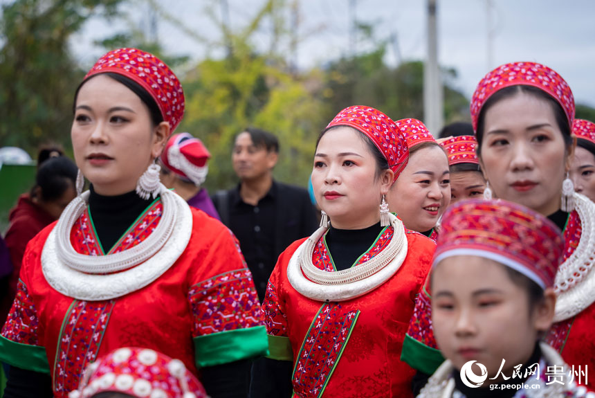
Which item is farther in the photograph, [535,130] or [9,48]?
[9,48]

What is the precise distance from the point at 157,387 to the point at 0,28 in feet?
33.1

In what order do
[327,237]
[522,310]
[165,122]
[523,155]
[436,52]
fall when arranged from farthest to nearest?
1. [436,52]
2. [327,237]
3. [165,122]
4. [523,155]
5. [522,310]

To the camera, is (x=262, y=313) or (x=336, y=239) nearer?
(x=262, y=313)

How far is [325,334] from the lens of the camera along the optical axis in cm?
254

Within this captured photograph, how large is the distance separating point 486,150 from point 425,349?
28.1 inches

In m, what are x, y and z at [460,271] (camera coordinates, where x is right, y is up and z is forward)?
(0.45, -0.20, 1.71)

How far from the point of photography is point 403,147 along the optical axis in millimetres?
2975

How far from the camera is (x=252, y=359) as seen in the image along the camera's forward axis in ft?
7.21

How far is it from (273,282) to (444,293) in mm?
1206

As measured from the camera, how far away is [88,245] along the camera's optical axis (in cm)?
237

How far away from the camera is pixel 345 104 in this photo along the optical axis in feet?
72.3

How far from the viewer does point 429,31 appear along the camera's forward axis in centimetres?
953

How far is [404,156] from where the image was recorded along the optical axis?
2.99 m

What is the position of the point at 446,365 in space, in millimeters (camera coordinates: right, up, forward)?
(460, -514, 1924)

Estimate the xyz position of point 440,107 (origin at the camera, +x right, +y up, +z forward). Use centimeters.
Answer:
(222, 142, 968)

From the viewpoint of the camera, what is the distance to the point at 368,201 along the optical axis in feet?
8.86

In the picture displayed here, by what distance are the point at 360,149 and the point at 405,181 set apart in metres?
0.61

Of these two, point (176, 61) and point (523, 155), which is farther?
point (176, 61)

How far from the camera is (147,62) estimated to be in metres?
2.38

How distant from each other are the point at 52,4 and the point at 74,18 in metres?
0.44

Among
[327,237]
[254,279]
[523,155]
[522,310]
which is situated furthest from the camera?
[254,279]

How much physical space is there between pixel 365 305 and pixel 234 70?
14.0m
